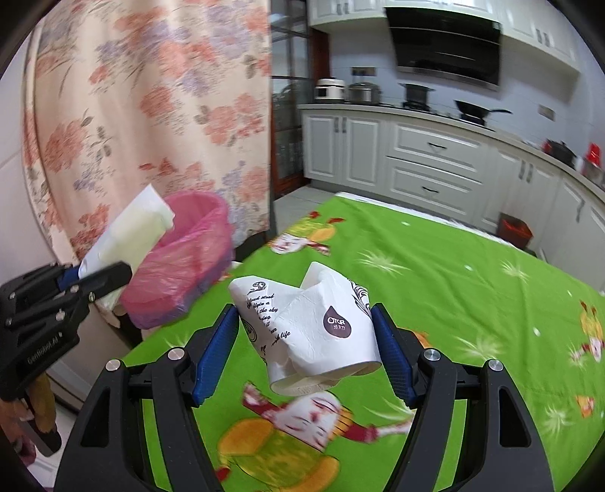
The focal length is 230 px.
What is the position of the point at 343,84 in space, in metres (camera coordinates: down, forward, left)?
(-1.438, 1.638, -0.347)

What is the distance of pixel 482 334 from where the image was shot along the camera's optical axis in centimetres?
20.7

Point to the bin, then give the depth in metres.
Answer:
(188, 260), 0.258 metres

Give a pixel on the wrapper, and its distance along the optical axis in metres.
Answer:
[128, 231], 0.128 metres

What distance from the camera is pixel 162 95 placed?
0.343m

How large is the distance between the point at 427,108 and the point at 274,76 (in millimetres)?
1294

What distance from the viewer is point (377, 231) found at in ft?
1.264

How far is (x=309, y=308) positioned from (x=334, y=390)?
14.2 centimetres

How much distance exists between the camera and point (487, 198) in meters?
1.187

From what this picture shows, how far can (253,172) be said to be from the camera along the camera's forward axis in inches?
26.47

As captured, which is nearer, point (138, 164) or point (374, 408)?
point (374, 408)

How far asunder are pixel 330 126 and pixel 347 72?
2.581 ft

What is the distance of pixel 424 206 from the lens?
1.536 m

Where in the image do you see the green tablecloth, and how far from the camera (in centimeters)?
[453, 284], 27.8 centimeters

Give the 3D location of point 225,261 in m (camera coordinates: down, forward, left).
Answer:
(0.017, 0.333, 0.117)

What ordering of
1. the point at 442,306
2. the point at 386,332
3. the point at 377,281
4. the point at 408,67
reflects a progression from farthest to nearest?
the point at 408,67 → the point at 377,281 → the point at 442,306 → the point at 386,332

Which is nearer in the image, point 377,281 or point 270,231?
point 377,281

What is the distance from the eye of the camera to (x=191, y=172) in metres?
0.479

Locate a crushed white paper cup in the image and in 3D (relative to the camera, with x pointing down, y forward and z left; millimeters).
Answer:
[317, 329], at (31, 89, -5)

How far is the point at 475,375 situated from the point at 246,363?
8.22 inches

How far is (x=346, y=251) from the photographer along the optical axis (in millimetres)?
351
